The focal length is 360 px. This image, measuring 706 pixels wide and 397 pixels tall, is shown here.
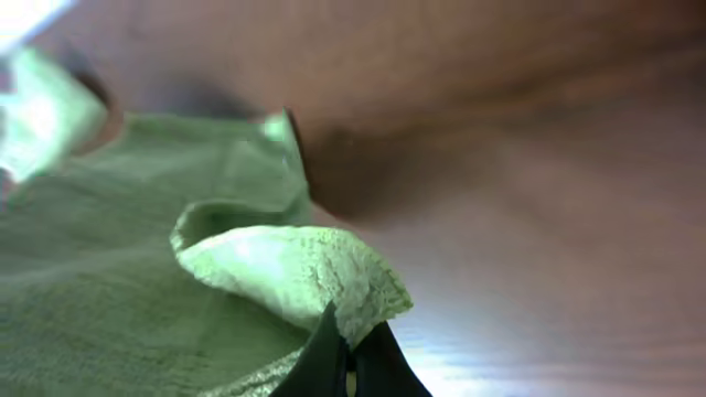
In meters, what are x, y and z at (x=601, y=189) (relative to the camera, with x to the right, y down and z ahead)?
(0.153, -0.005, 0.215)

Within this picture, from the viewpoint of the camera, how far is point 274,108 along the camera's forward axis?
319mm

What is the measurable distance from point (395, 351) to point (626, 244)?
0.689ft

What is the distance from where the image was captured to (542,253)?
226 millimetres

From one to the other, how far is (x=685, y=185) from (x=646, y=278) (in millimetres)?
56

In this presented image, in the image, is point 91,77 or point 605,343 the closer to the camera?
point 605,343

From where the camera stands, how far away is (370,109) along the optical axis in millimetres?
281

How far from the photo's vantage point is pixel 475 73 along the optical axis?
250mm

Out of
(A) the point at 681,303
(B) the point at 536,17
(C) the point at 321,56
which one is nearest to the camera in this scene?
(A) the point at 681,303

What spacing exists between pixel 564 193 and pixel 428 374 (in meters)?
0.151

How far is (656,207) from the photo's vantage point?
204 millimetres

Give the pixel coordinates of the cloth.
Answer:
[121,275]

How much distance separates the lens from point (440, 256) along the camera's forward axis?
0.251 m

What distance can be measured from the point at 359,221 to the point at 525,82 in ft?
0.495

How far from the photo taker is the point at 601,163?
21.6cm

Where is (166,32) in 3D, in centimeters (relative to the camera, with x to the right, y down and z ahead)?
(-20.1, -18.0, 38.8)

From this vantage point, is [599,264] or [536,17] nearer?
[599,264]

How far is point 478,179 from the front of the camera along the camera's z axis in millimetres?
245
